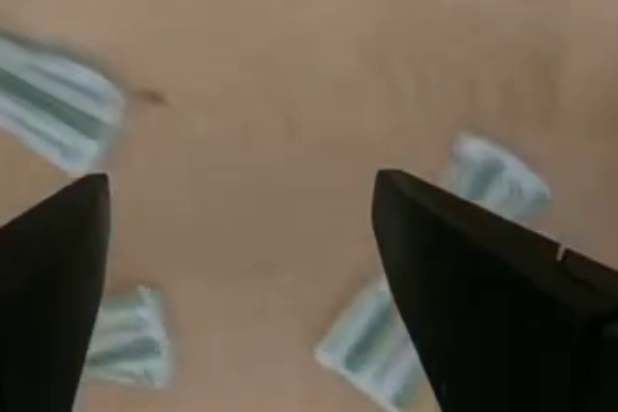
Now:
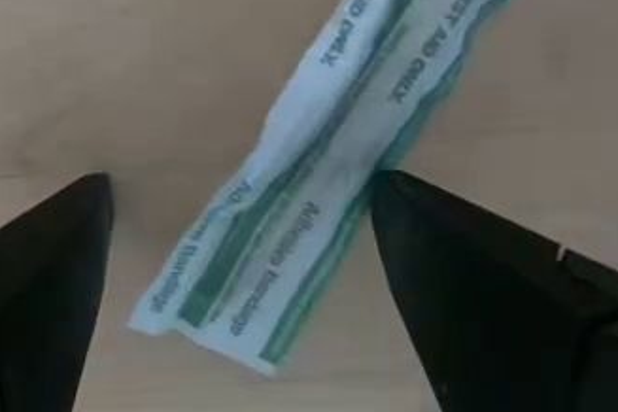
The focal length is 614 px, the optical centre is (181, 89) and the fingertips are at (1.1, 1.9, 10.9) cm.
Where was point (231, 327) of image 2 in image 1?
[374, 378]
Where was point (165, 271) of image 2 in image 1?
[332, 331]
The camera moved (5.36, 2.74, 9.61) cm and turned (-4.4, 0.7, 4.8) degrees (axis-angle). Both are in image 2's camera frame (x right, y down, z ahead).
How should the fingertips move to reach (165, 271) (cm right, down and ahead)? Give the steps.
Same point in image 1: (332, 331)
Lens distortion: small
With the camera's turn undone = (332, 331) rotated by (4.4, -0.7, -4.8) degrees = (337, 265)
Shift in x = 337 - 165 = 172 px
Pixels from centre = 337 - 181 = 156 px
Depth = (focal length × move right - pixels from centre × move ahead) / shift = (614 × 5.36 - 156 × 9.61) / 172 = (3291.04 - 1499.16) / 172 = 1791.88 / 172 = 10.4 cm
Right of the camera = (x - centre x) × depth / focal length = (165 - 181) × 10.4 / 614 = -0.3 cm
Down from the camera = (y - centre y) × depth / focal length = (271 - 89) × 10.4 / 614 = 3.1 cm
Offset = (right, down, depth) - fingertips = (-0.3, 3.1, 10.4) - (1.1, 1.9, 10.9) = (-1.4, 1.2, -0.5) cm
Between the fingers? yes
